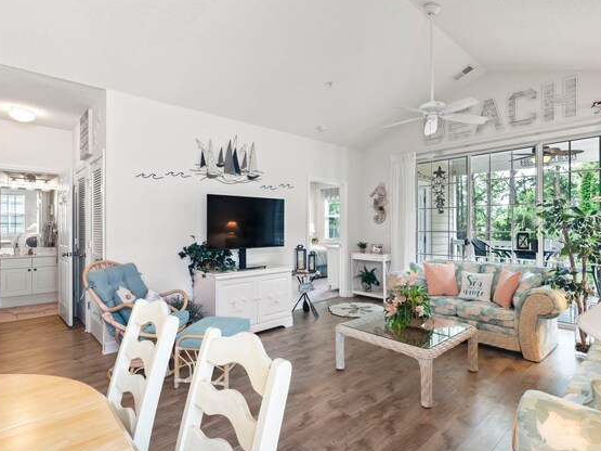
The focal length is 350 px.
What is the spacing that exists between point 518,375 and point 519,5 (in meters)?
3.24

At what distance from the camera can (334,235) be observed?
9.15 m

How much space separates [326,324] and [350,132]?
3.22 m

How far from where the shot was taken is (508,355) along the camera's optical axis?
355cm

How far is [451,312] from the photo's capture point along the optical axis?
3.94 meters

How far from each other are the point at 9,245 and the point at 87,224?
3.02 metres

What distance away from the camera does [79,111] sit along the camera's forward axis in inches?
176

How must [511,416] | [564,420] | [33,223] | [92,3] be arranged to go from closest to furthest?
[564,420] < [511,416] < [92,3] < [33,223]

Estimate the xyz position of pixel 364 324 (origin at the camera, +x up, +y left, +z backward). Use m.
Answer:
(-0.92, -0.60, -3.24)

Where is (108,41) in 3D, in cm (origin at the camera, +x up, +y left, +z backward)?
(165, 172, -323)

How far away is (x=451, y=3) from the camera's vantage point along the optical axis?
3.30 meters

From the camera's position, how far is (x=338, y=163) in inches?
250

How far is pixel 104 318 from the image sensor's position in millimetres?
3131

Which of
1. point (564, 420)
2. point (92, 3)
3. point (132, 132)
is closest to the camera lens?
point (564, 420)

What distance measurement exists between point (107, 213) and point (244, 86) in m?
2.11

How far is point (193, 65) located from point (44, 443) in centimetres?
362

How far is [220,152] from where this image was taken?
15.6 feet

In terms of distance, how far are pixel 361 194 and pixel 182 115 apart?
3.64 metres

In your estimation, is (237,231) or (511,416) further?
(237,231)

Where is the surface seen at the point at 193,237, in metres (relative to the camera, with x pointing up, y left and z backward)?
(-0.16, 1.36, -4.52)

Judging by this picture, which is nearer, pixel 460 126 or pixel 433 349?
pixel 433 349

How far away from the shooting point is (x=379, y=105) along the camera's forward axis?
5365 millimetres

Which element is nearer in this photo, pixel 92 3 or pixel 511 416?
pixel 511 416
